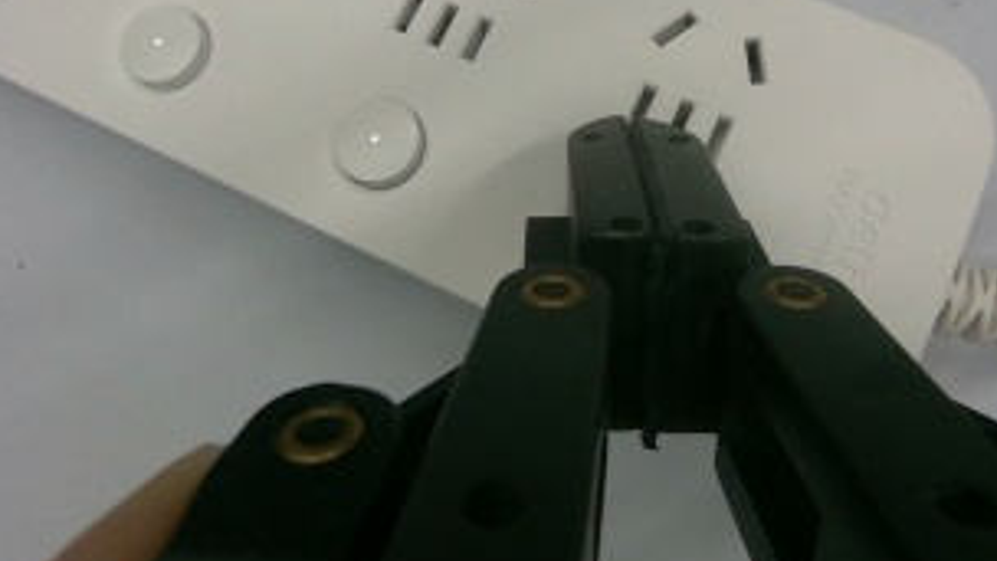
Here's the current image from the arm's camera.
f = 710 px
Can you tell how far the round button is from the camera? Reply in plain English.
It's about 11.5 cm away.
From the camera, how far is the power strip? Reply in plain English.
Maybe 12.2 cm.
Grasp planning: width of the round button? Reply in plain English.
Approximately 1.5 cm.
